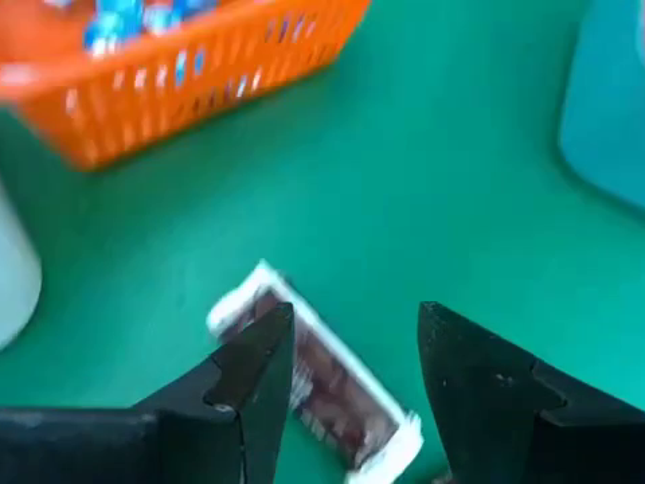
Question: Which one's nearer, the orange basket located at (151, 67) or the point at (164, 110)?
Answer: The orange basket located at (151, 67) is closer.

